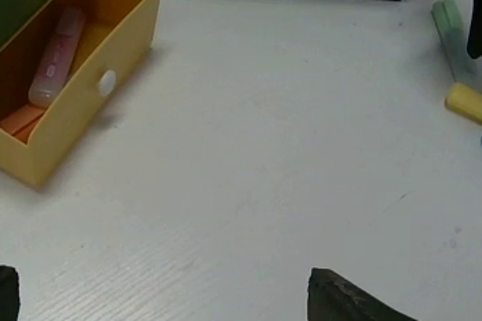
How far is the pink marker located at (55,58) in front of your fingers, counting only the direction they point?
0.292 meters.
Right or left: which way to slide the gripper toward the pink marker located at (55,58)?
Left.
